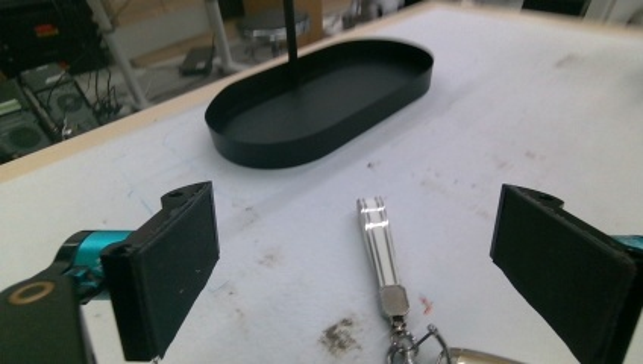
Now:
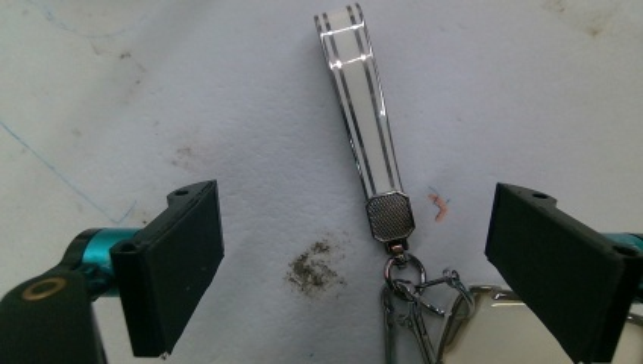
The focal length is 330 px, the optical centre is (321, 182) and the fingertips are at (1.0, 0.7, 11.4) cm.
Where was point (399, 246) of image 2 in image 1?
[400, 322]
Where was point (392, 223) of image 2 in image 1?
[395, 303]
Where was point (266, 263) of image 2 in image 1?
[306, 328]
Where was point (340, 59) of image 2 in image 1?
[372, 222]
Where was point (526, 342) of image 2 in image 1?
out of view
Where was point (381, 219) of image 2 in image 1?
[388, 300]
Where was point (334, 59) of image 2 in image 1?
[368, 222]
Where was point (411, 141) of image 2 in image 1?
[408, 267]
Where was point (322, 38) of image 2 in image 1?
[362, 213]
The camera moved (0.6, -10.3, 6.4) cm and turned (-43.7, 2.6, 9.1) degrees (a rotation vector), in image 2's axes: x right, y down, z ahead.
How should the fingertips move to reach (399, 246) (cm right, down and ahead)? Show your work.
Match in image 1: (400, 322)
Lens distortion: small
Without the rotation = (400, 322) rotated by (43.7, -2.6, -9.1) degrees = (383, 45)
Shift in y = 45 - 246 = -201 px
Pixels from centre = 45 - 182 = -137 px
Depth = (focal length * move down - pixels from centre * move ahead) / shift = (330 * (-10.3) - (-137) * 6.4) / (-201) = (-3399 - (-876.8)) / (-201) = -2522.2 / (-201) = 12.5 cm
Right of the camera = (x - centre x) * depth / focal length = (399 - 321) * 12.5 / 330 = 3.0 cm
Down from the camera = (y - centre y) * depth / focal length = (246 - 182) * 12.5 / 330 = 2.4 cm
Offset = (right, down, depth) - fingertips = (3.0, 2.4, 12.5) - (1.0, 0.7, 11.4) = (2.0, 1.7, 1.1) cm
Between the fingers? no
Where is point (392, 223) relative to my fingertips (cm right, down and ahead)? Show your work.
Match in image 1: (395, 303)
Lens distortion: small
Without the rotation = (395, 303) rotated by (43.7, -2.6, -9.1) degrees = (378, 26)
Shift in y = 26 - 223 = -197 px
Pixels from centre = 26 - 182 = -156 px
Depth = (focal length * move down - pixels from centre * move ahead) / shift = (330 * (-10.3) - (-156) * 6.4) / (-197) = (-3399 - (-998.4)) / (-197) = -2400.6 / (-197) = 12.2 cm
Right of the camera = (x - centre x) * depth / focal length = (392 - 321) * 12.2 / 330 = 2.6 cm
Down from the camera = (y - centre y) * depth / focal length = (223 - 182) * 12.2 / 330 = 1.5 cm
Offset = (right, down, depth) - fingertips = (2.6, 1.5, 12.2) - (1.0, 0.7, 11.4) = (1.6, 0.8, 0.8) cm
Between the fingers? maybe
